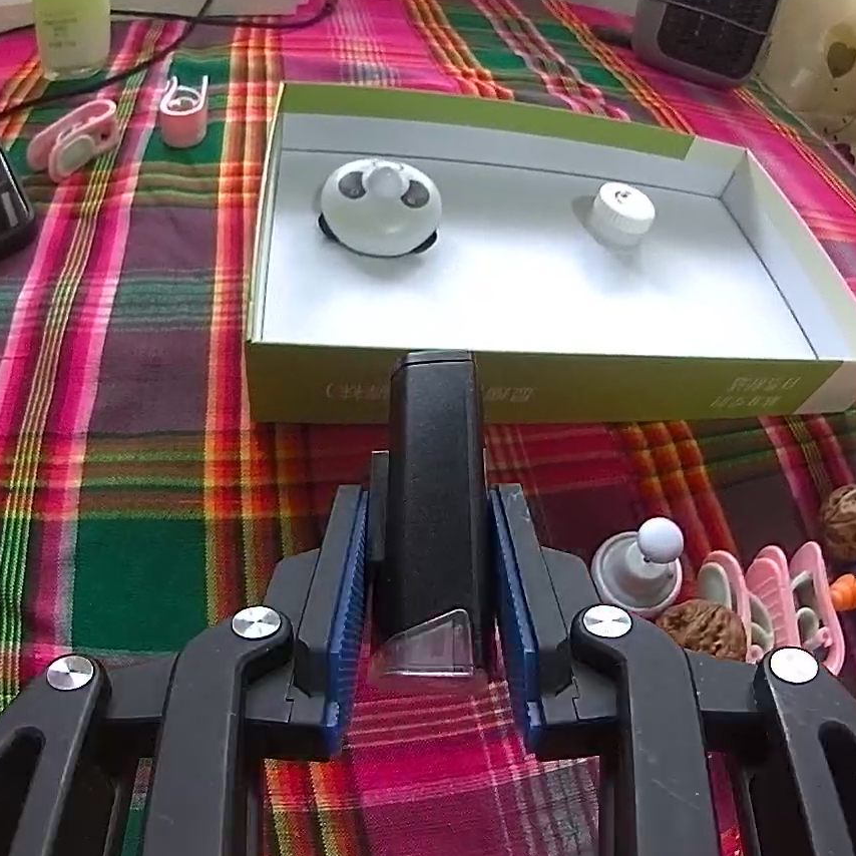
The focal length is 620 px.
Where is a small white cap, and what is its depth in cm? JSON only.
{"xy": [620, 212], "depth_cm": 24.7}
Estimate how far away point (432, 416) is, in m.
0.118
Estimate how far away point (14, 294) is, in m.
0.188
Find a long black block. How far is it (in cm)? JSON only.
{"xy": [435, 458], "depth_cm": 11.2}
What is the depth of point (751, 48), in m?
0.417
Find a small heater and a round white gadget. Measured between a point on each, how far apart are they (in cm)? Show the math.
Small heater: pixel (709, 2), depth ≈ 39.3 cm
Round white gadget: pixel (380, 207), depth ≈ 22.3 cm
Gap in the image plane ≈ 32.3 cm
Depth gap = 39.3 - 22.3 = 17.0 cm
Total distance = √(gap in the image plane² + depth gap²) = √(32.3² + 17.0²) = 36.5 cm
